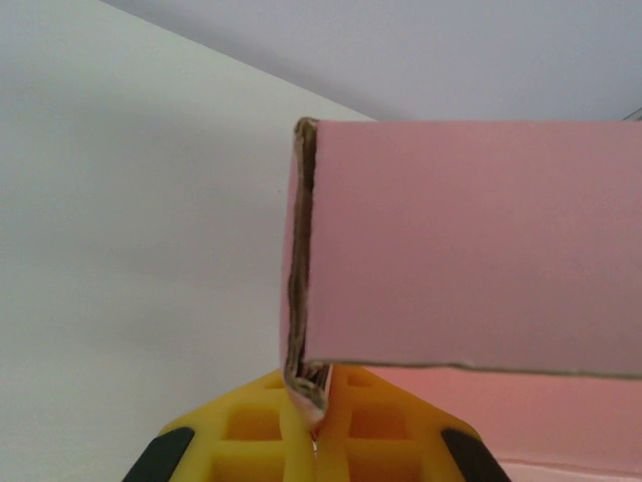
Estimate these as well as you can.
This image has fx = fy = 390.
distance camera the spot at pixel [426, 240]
approximately 6.1cm
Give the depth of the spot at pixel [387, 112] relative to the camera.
approximately 59.7cm
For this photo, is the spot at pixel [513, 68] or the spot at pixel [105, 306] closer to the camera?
the spot at pixel [105, 306]
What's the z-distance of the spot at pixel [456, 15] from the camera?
approximately 46.5cm
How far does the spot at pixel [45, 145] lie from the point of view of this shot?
approximately 26.4cm
